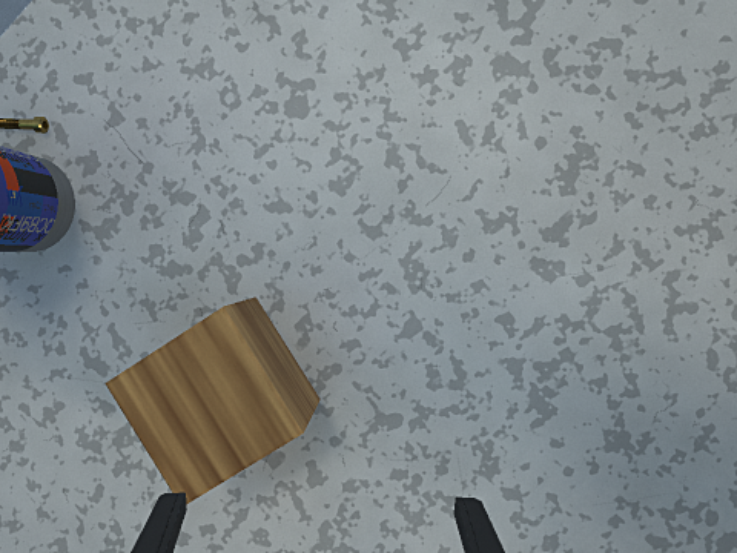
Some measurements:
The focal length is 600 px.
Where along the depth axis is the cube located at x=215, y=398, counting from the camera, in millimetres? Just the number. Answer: 222
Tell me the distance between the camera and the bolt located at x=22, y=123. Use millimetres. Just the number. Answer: 272
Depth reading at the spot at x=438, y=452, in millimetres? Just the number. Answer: 276
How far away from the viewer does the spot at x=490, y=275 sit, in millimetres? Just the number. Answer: 272
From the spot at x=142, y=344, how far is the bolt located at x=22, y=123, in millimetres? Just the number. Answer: 119
